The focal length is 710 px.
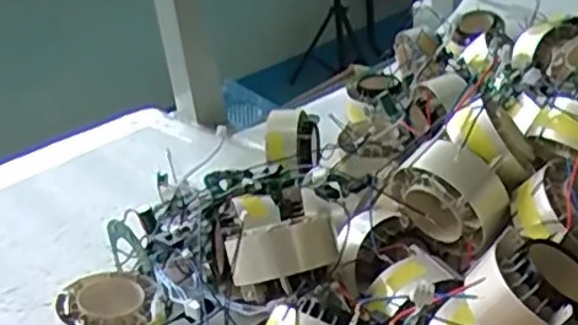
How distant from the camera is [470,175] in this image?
1.299 ft

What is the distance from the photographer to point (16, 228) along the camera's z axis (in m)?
0.60

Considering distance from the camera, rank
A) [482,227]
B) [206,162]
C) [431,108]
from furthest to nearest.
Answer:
[206,162]
[431,108]
[482,227]

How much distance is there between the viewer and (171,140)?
75.4 centimetres

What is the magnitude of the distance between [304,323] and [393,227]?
134 mm

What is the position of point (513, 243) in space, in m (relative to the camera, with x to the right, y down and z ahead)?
(0.113, 0.041, 0.357)

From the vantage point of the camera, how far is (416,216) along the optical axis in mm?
430

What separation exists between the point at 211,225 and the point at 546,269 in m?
0.24

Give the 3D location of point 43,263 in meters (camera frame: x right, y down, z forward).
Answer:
(-0.192, 0.079, 0.563)

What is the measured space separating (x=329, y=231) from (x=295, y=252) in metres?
0.03

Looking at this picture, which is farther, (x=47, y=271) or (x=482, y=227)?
(x=47, y=271)

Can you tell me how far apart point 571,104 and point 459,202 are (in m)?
0.09

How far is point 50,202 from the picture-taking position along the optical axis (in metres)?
0.64

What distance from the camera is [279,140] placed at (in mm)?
576

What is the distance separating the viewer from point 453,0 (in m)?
0.98

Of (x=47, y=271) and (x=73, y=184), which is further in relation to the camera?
(x=73, y=184)

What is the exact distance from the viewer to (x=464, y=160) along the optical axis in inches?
15.51

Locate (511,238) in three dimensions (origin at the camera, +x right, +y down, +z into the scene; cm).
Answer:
(11.2, 3.8, 35.8)

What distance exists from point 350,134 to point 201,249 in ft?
0.60

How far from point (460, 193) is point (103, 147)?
1.500ft

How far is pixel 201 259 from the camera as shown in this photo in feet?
1.67

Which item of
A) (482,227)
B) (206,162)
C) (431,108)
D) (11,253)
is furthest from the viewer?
(206,162)
